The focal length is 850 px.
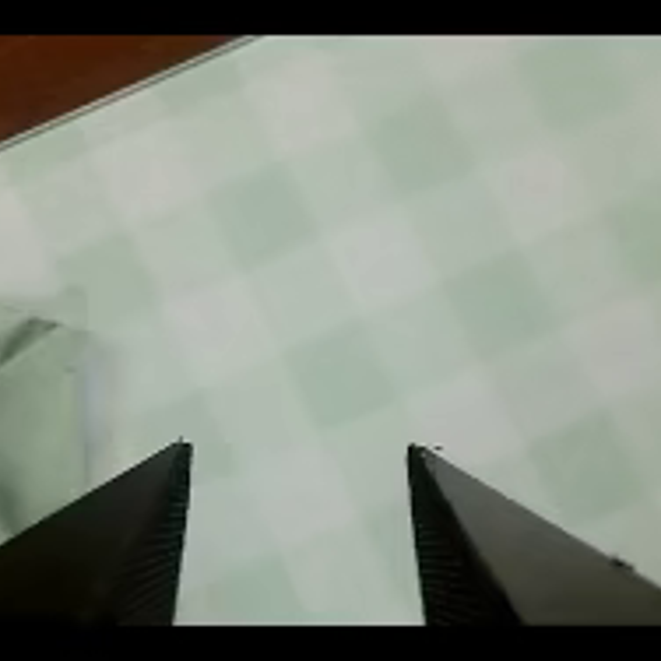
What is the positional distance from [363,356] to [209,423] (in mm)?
74

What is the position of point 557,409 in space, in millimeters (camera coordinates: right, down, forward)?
(97, 34, 364)

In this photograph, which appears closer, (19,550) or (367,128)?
(19,550)

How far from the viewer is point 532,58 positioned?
15.02 inches

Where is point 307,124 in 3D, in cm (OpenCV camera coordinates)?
(-1.0, -9.2, 38.1)

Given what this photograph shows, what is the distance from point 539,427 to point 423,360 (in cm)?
5.7

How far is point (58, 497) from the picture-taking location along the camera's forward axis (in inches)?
14.13

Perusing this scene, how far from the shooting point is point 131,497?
97 mm

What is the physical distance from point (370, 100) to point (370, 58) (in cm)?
2.0

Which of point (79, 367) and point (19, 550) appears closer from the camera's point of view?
point (19, 550)

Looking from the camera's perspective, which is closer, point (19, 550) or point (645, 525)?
point (19, 550)

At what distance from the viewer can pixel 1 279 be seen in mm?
377

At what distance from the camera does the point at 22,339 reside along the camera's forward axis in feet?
1.205

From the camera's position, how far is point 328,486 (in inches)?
14.29

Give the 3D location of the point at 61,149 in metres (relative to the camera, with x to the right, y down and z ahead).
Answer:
(-0.122, -0.082, 0.383)

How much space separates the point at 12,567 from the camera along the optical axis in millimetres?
79

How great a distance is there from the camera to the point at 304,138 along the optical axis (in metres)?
0.380

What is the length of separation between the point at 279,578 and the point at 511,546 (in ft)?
0.945

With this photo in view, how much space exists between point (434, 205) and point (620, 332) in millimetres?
97

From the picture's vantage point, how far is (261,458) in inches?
14.38

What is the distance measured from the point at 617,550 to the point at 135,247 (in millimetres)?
246
